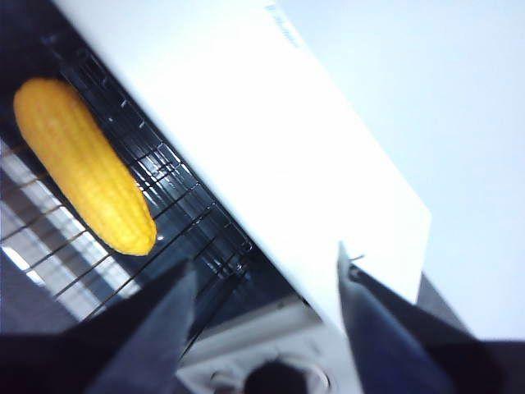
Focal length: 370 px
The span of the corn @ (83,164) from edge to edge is 0.042 m.
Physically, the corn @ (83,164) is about 0.133 m in length.
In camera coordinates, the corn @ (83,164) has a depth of 0.234 m.
